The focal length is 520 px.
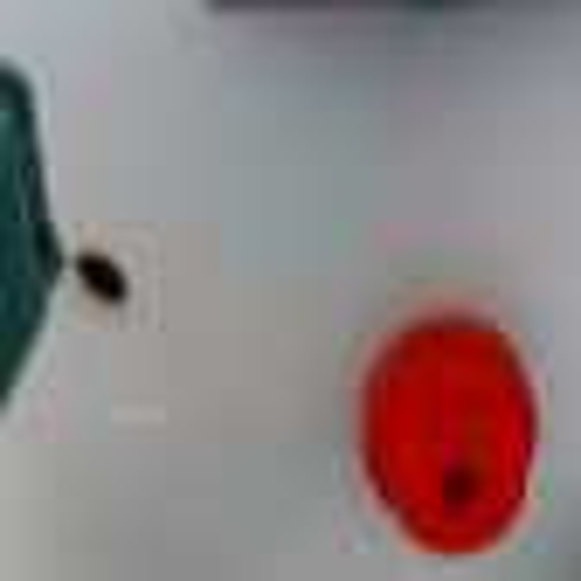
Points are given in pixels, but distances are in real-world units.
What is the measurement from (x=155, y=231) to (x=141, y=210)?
1.1 cm

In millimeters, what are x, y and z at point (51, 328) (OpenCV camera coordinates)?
(-116, 18, 236)

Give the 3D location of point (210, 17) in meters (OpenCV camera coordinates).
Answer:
(-0.034, -0.112, 0.198)

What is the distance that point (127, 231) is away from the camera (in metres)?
0.223

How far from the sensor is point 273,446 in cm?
25.2

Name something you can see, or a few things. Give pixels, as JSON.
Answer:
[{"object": "red gear", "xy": [446, 418]}, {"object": "blue gear", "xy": [439, 3]}]

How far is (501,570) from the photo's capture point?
0.281 metres

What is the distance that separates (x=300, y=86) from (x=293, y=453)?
6.75 inches

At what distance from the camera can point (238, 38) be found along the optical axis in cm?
20.0

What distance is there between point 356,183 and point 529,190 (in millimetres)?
79

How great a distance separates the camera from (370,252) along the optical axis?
22.6 cm

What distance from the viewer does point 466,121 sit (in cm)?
21.2

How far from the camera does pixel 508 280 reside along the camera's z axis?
23.2 cm

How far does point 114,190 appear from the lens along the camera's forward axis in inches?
8.56

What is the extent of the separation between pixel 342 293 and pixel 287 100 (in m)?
0.086
